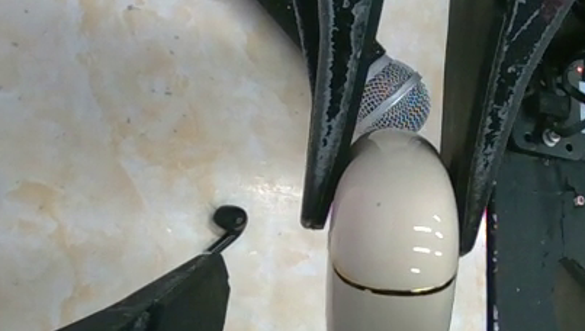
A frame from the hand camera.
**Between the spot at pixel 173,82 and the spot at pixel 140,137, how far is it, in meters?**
0.038

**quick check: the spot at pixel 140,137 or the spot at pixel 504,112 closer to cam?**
spot at pixel 504,112

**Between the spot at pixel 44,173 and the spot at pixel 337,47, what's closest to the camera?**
spot at pixel 337,47

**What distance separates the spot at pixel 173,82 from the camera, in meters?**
0.370

